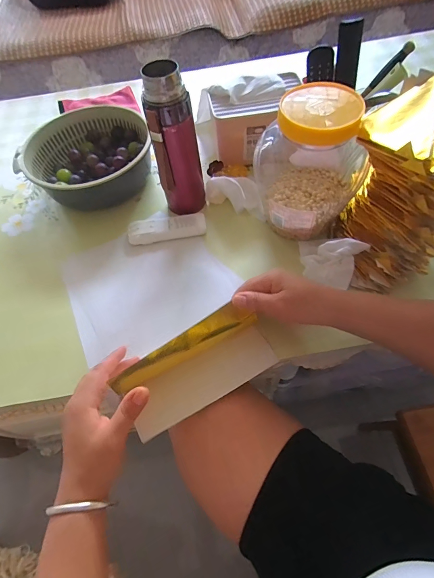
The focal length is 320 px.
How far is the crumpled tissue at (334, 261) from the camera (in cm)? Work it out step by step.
Edges: (298, 246), (369, 246)
True size ≈ 10.1 cm
Size in pixels = 369 - 298 = 71 px
Depth = focal length * true size / size in pixels = 320 * 10.1 / 71 = 45.5 cm
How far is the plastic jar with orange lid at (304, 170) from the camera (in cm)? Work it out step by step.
Edges: (311, 82), (311, 239)
True size ≈ 22.0 cm
Size in pixels = 239 - 82 = 157 px
Depth = focal length * true size / size in pixels = 320 * 22.0 / 157 = 44.8 cm
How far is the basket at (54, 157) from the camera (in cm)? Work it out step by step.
Edges: (12, 162), (151, 162)
True size ≈ 25.9 cm
Size in pixels = 151 - 12 = 139 px
Depth = focal length * true size / size in pixels = 320 * 25.9 / 139 = 59.6 cm
